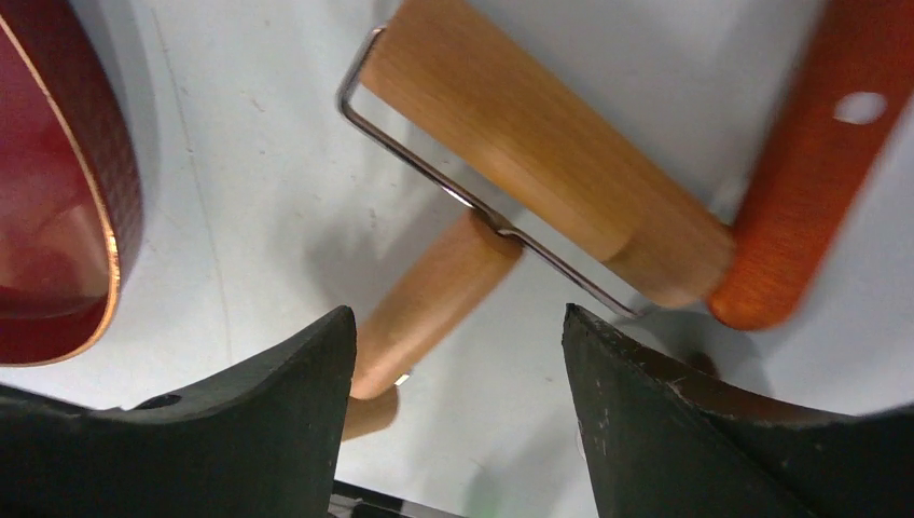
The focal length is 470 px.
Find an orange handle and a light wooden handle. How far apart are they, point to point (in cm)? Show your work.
Orange handle: pixel (820, 151), depth ≈ 11.1 cm
Light wooden handle: pixel (471, 258), depth ≈ 14.2 cm
Gap across the image ≈ 8.8 cm
Depth gap = 14.2 − 11.1 = 3.1 cm
Distance = √(gap across the image² + depth gap²) = √(8.8² + 3.1²) = 9.3 cm
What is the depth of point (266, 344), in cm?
23.0
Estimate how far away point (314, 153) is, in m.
0.155
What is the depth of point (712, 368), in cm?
17.9
